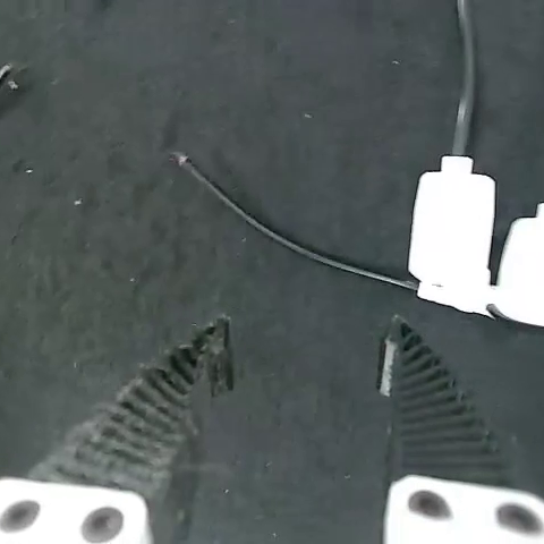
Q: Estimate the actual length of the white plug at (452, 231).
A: 6.9 cm
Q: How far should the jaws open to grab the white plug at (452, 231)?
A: 3.6 cm
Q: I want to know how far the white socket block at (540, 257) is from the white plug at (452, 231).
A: 4.4 cm
